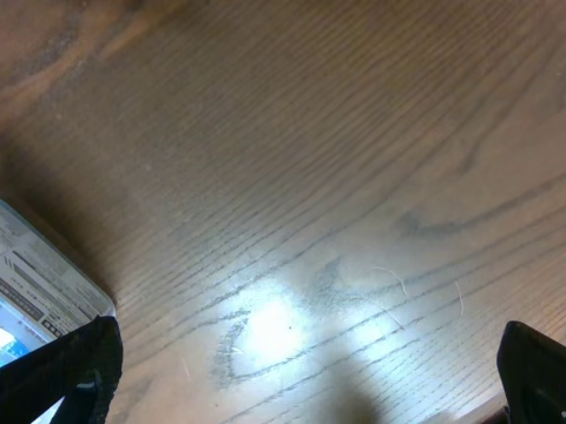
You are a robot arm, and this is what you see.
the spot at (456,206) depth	0.25 m
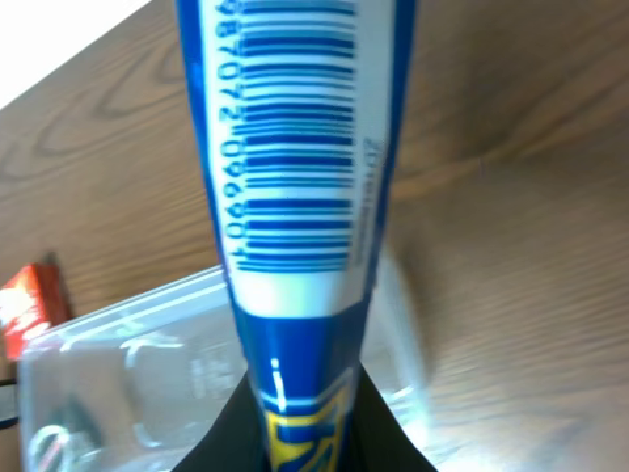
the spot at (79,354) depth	0.45 m
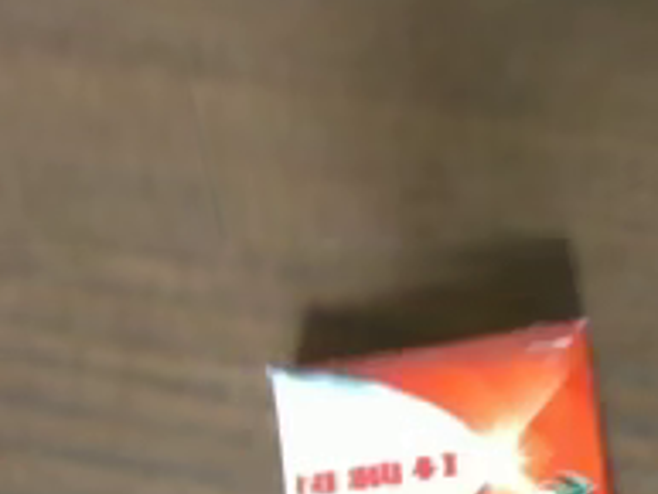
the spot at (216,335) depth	0.28 m
